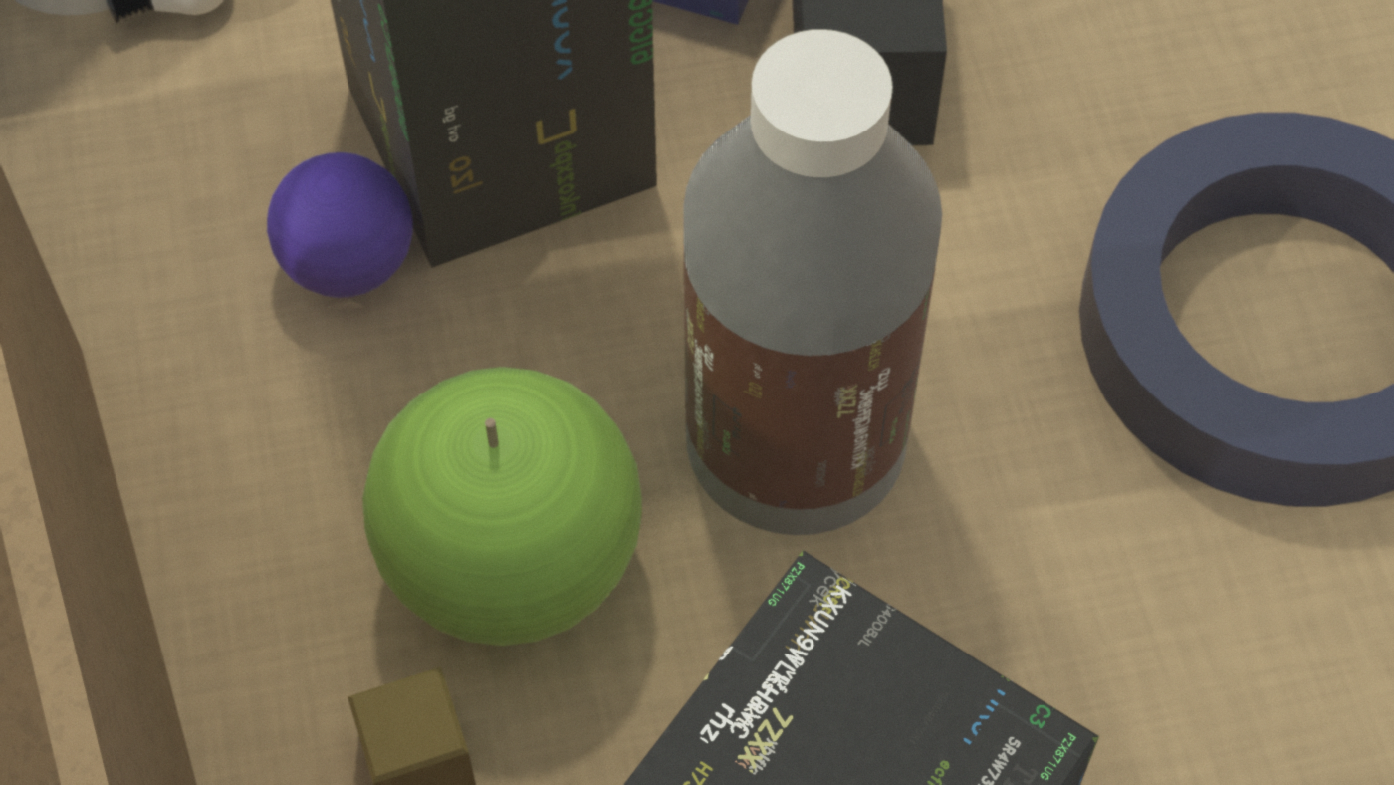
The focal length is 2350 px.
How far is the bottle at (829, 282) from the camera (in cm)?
55.0
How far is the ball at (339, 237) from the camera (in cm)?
63.2
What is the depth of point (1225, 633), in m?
0.607
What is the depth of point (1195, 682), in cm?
60.0
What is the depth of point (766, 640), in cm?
43.1
